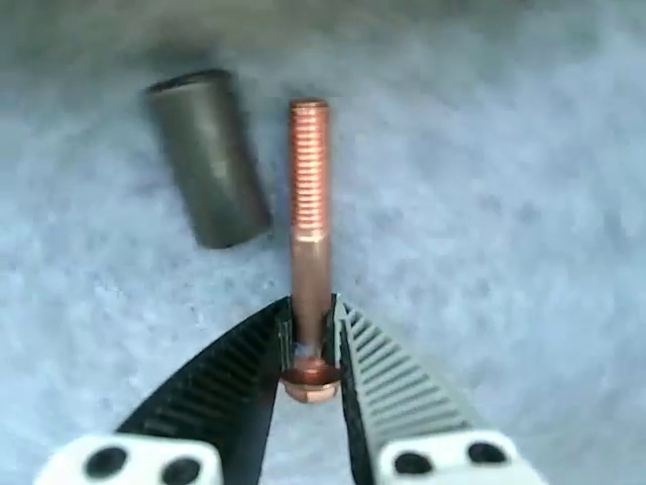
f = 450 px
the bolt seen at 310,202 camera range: 10.0 cm
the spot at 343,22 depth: 8.6 cm
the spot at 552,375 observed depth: 13.0 cm
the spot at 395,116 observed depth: 9.5 cm
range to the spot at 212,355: 9.9 cm
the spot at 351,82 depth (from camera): 9.2 cm
